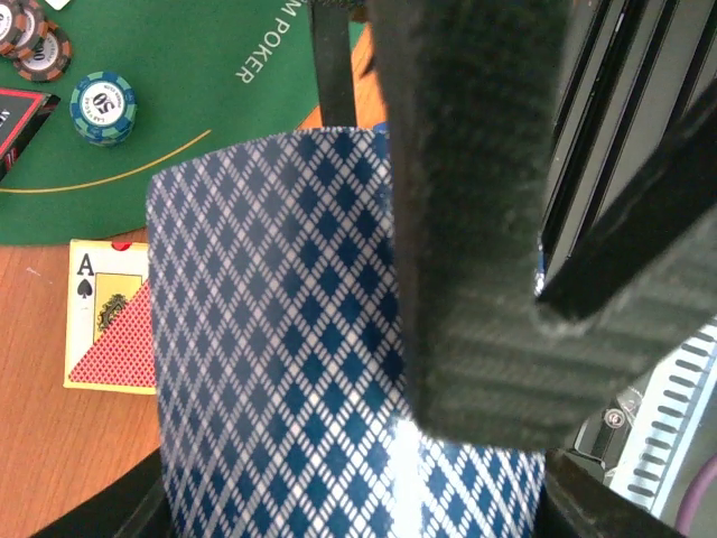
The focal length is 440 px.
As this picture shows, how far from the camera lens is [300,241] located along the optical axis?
0.158ft

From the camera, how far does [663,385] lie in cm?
28.4

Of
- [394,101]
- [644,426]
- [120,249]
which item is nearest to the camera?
[394,101]

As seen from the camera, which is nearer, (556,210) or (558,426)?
(558,426)

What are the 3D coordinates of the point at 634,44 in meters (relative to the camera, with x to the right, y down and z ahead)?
(0.182, -0.147, 0.280)

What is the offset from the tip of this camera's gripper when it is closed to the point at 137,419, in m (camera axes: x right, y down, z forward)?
(-0.144, 0.064, 0.192)

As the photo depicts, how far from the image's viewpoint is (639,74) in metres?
0.281

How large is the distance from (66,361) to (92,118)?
0.151 metres

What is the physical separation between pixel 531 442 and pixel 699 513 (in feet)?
1.145

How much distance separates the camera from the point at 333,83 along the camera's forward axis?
117 millimetres

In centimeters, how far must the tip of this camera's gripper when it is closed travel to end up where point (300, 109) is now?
23.4

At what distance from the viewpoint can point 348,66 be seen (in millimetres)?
116

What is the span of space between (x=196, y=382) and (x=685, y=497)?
315 mm

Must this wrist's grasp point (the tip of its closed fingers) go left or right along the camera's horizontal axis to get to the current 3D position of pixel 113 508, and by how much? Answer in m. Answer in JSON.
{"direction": "left", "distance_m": 0.031}

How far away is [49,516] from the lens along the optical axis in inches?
11.36

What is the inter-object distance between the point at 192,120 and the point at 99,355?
15.9 cm

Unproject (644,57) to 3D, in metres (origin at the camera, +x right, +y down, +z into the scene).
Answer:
(0.188, -0.138, 0.281)

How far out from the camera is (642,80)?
282 mm

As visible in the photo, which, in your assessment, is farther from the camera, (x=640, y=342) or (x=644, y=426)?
(x=644, y=426)

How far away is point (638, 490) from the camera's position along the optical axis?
28.6 cm

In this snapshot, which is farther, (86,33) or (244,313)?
(86,33)

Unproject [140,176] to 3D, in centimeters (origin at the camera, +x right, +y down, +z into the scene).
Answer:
(-13.9, -6.1, 28.3)

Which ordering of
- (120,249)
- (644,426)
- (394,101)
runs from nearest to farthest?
(394,101) → (120,249) → (644,426)

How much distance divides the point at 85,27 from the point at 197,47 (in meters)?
0.075

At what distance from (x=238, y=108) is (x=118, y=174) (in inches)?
3.51

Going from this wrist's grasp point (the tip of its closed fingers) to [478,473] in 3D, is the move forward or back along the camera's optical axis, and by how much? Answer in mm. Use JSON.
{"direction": "back", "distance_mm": 44}

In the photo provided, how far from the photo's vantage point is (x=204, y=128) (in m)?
0.282
